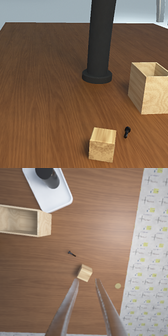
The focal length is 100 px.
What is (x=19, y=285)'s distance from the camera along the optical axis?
40.5 cm

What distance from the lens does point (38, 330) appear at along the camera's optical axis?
450mm

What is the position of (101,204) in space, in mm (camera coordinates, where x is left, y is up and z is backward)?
(-56, 152, -330)

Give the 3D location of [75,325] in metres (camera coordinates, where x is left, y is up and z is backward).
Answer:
(0.036, -0.308, -0.441)

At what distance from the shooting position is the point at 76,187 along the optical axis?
0.322 metres

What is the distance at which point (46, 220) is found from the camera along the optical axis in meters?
0.307

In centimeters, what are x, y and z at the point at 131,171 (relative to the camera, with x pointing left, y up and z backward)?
(-14.4, 24.5, -30.5)

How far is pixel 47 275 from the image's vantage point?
39.2cm

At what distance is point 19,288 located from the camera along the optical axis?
40.7 cm

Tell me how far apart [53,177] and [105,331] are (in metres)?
0.582

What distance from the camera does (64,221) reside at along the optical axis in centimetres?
34.6

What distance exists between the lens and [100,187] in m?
0.319

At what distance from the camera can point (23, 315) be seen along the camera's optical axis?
17.11 inches
